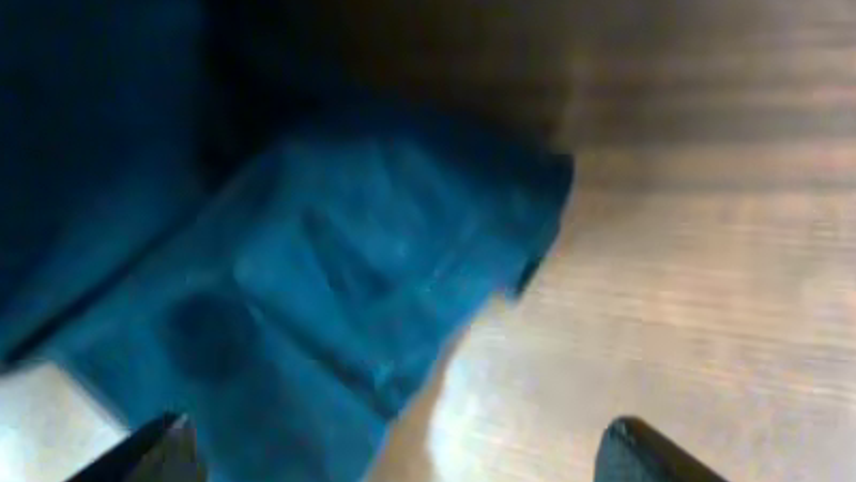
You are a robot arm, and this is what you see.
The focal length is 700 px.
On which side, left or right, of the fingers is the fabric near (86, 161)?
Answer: Left, as far as I can tell.
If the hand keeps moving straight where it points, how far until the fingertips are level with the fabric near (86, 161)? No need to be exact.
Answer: Approx. 0.07 m.
